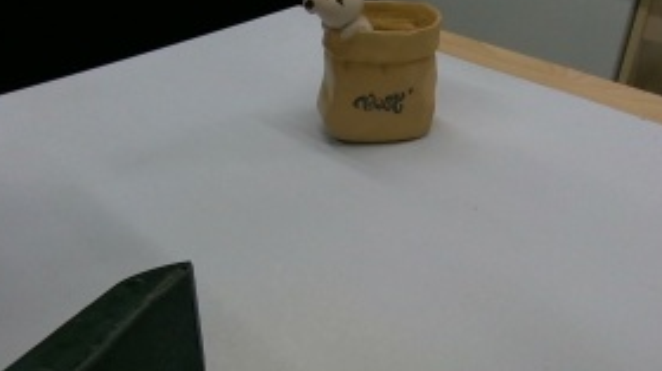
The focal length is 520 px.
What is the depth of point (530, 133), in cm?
36.6
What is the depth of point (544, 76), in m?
0.484
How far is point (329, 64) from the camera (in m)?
0.325
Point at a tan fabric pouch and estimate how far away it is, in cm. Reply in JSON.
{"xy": [379, 72], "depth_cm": 31.9}
